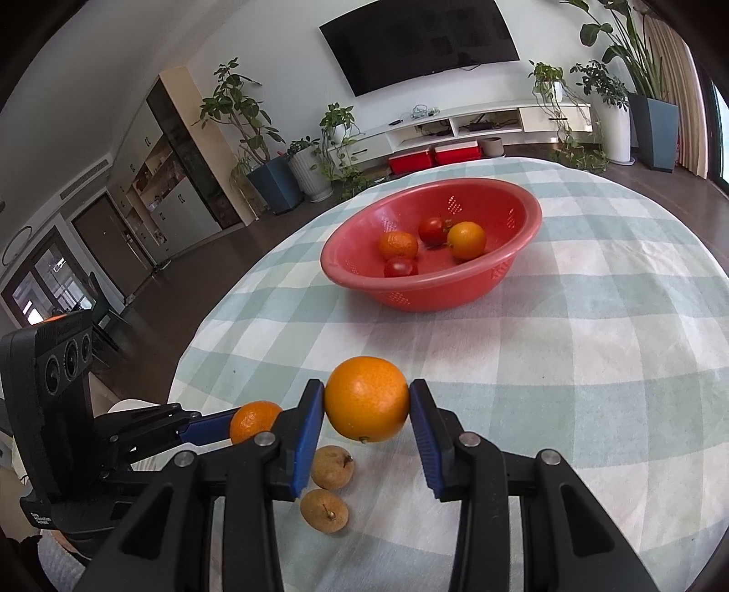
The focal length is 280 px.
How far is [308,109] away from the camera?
1910 millimetres

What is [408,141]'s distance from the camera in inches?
73.90

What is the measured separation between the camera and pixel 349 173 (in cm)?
201.2

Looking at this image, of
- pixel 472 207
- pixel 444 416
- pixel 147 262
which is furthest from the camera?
pixel 147 262

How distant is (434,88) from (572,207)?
6.789ft

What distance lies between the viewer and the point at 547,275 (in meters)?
0.200

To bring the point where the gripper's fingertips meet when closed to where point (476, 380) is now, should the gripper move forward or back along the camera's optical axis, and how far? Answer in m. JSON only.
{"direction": "forward", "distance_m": 0.038}

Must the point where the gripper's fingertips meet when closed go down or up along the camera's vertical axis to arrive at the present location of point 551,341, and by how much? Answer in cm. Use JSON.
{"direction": "up", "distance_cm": 2.0}

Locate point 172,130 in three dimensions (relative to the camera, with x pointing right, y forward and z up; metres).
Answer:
(-2.254, 2.099, 2.175)

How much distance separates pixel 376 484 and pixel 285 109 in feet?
9.109

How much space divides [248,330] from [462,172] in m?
0.427

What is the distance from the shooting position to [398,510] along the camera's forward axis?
0.127 m

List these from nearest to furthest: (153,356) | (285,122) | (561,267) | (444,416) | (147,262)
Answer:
1. (444,416)
2. (561,267)
3. (153,356)
4. (285,122)
5. (147,262)

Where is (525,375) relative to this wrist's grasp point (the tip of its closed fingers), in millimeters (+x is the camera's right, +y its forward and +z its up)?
(100, 25, -1)

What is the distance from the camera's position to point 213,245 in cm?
311.7

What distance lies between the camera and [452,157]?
5.833 feet

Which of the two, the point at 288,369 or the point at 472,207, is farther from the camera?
the point at 472,207

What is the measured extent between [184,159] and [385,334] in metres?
3.613

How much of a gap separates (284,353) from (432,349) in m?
0.142

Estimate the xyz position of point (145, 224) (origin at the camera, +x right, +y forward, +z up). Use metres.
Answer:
(-3.972, 3.643, 1.666)

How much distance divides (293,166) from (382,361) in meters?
2.479

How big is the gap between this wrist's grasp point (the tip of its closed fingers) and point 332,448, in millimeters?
50

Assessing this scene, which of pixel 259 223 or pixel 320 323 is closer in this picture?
pixel 320 323

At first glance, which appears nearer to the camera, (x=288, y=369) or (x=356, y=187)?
(x=288, y=369)

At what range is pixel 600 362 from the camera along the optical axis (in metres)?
0.132

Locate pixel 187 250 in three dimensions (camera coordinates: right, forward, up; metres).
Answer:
(-2.901, 3.774, 1.083)

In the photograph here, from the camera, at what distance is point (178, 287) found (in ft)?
8.512
